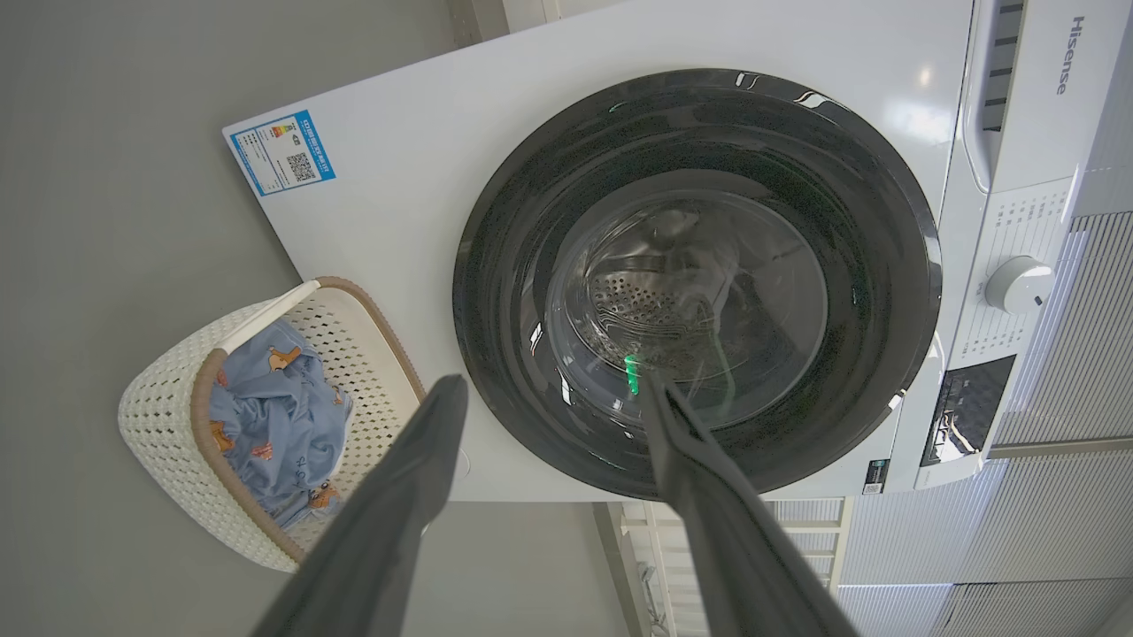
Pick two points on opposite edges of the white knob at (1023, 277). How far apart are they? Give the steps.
True size ≈ 5.2 cm
Opposite edges: (1006, 312), (1033, 258)
Size in the image = sqrt((1033 - 1006)^2 + (312 - 258)^2) = 60 px
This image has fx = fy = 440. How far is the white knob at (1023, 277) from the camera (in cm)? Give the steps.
Depth = focal length * true size / size in the image = 440 * 5.2 / 60 = 38.1 cm
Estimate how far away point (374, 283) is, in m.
0.499
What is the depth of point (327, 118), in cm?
40.8
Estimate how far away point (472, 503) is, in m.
0.890
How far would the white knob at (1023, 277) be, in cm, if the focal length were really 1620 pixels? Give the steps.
Depth = focal length * true size / size in the image = 1620 * 5.2 / 60 = 140.4 cm
